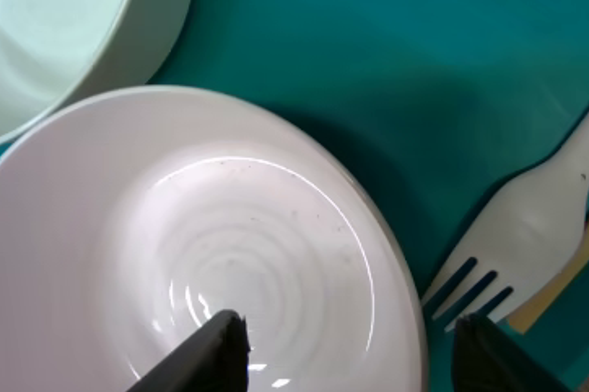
the pale plate seen at <166, 212> lateral displacement from the fingertips	5.7 cm to the left
the white fork lateral displacement from the fingertips	4.6 cm to the right
TCP advance needed to reach the pale plate seen at <166, 212>	6.8 cm
